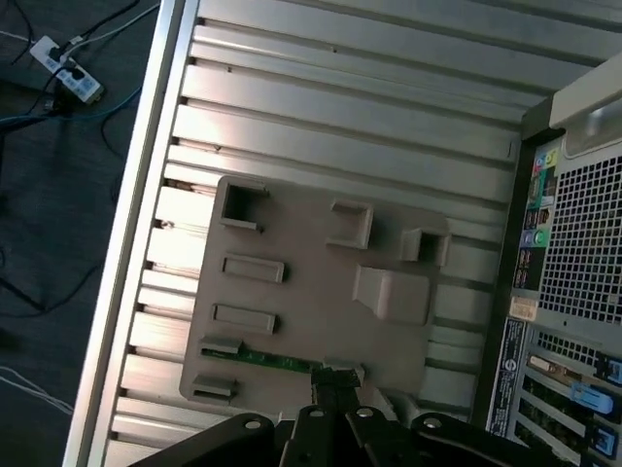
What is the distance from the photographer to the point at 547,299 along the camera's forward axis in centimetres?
30.1

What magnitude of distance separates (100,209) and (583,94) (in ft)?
4.03

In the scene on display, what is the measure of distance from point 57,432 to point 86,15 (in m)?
1.29

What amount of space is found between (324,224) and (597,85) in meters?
0.23

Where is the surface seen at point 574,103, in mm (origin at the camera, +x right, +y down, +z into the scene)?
(199, -102, 285)

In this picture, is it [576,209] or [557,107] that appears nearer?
[576,209]

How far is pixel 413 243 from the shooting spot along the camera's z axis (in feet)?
1.06

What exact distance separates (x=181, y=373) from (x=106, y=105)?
1.12 metres

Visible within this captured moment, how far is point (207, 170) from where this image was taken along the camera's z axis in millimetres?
363

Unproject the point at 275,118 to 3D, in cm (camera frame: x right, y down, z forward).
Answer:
(-3.2, -11.5, 36.7)

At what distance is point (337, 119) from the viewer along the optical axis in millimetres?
367

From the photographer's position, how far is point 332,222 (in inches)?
14.00

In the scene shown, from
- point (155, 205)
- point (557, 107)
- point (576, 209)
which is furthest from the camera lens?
point (155, 205)

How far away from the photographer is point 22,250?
116.2cm

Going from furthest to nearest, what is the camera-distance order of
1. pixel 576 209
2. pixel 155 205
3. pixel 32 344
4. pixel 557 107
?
pixel 32 344 → pixel 155 205 → pixel 557 107 → pixel 576 209

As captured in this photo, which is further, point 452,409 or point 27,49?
point 27,49

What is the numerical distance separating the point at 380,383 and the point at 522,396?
0.12 metres

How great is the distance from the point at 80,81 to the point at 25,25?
251 millimetres

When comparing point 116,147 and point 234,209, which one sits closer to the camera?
point 234,209

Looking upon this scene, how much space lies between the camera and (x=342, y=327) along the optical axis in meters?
0.35

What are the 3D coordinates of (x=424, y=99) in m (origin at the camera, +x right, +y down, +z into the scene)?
(0.111, -0.134, 0.369)

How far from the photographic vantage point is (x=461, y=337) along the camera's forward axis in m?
0.36

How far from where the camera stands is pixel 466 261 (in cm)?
36.5
